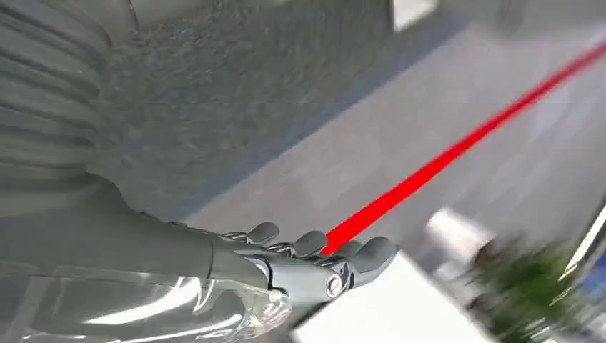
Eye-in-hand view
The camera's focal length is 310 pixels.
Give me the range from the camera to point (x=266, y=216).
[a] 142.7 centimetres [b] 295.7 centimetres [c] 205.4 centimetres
[a]
